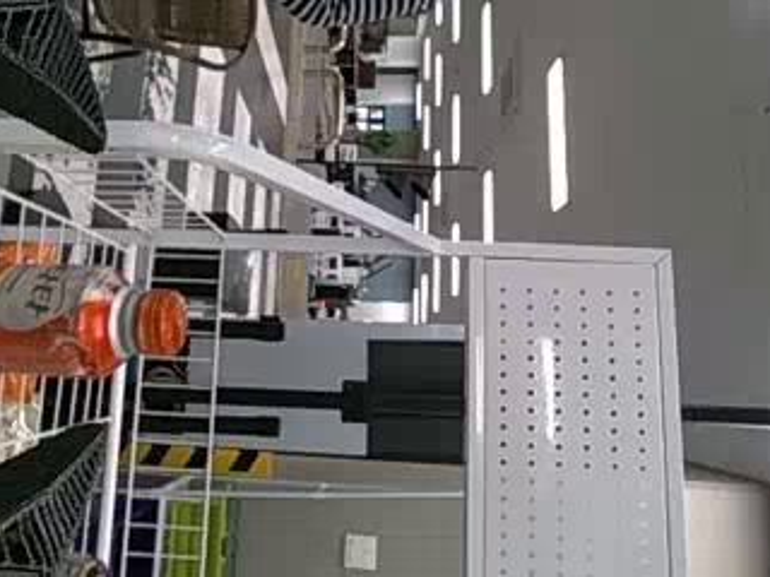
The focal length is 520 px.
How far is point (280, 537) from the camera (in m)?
2.049
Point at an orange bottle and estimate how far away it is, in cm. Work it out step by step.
Pixel: (44, 318)
Endpoints: (57, 374), (61, 266)
Apparent size = sqrt((61 - 57)**2 + (374 - 266)**2) = 108 px
Real size ~ 5.9 cm
Distance from the camera = focal length * real size / apparent size = 520 * 5.9 / 108 = 28.4 cm
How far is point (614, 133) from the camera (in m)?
3.370
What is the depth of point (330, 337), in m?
2.089
